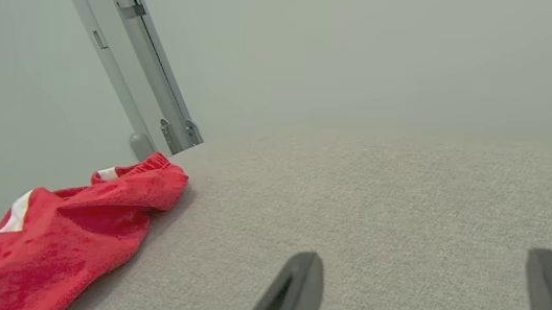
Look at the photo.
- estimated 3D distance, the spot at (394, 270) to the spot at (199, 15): 934 millimeters.
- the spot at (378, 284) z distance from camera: 298 millimeters.
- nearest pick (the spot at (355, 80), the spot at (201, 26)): The spot at (355, 80).
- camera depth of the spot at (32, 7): 1139 millimeters.
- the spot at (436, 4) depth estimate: 763 millimeters.
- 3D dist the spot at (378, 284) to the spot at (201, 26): 942 millimeters.
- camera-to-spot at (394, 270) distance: 304 millimeters.
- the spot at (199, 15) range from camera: 1145 millimeters.
